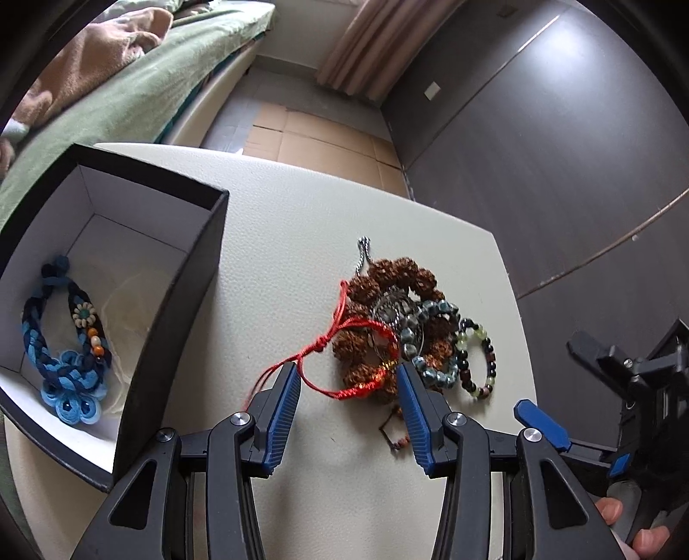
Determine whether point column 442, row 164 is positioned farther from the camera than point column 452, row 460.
yes
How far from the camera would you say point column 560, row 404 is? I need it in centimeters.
42.0 cm
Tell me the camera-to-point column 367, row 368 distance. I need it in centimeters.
13.6 cm
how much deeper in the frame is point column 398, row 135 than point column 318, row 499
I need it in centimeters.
103.3 cm
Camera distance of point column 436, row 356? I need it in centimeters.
16.5 cm
